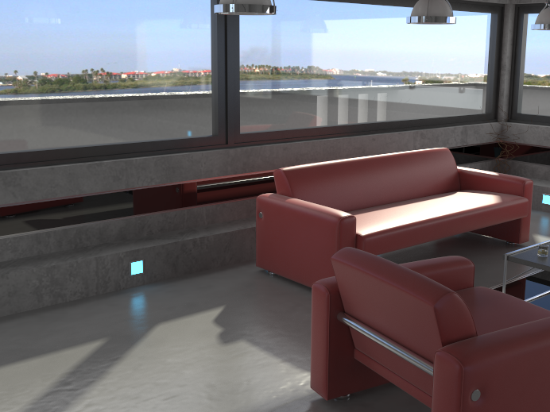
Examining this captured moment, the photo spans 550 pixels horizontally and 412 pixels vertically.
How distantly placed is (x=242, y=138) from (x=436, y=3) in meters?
2.20

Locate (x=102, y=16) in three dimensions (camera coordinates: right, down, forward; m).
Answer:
(-1.36, -1.50, 5.59)

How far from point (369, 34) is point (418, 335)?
4962 millimetres

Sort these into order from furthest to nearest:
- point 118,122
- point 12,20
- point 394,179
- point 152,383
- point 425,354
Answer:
point 394,179 → point 118,122 → point 12,20 → point 152,383 → point 425,354

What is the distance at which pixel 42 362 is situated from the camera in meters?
4.33

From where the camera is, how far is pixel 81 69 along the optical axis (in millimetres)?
5563

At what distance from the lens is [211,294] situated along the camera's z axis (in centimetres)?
547

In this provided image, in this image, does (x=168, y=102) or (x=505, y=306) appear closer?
(x=505, y=306)

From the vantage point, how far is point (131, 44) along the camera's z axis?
19.0 ft

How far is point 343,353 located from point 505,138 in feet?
20.0

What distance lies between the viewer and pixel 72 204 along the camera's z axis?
556cm

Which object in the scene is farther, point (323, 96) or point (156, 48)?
point (323, 96)

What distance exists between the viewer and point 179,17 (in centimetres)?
601

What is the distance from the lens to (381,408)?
12.3 feet

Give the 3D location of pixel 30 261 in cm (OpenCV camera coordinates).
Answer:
(-180, 41, 530)

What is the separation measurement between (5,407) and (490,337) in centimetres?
252

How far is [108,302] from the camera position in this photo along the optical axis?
5.31 metres

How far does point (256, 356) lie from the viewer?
438 cm

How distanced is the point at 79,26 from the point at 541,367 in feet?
13.8

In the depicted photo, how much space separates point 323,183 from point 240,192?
2.95 feet

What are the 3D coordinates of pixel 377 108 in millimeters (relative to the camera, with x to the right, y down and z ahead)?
(1137, -1079, 7709)

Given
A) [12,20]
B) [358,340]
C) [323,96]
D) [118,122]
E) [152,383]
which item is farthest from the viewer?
[323,96]

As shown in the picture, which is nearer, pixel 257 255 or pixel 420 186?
pixel 257 255
